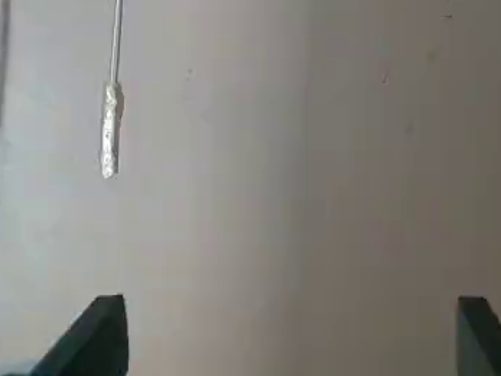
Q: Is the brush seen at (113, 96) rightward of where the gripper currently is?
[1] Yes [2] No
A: 2
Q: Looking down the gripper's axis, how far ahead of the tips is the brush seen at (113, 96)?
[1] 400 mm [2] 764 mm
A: 1
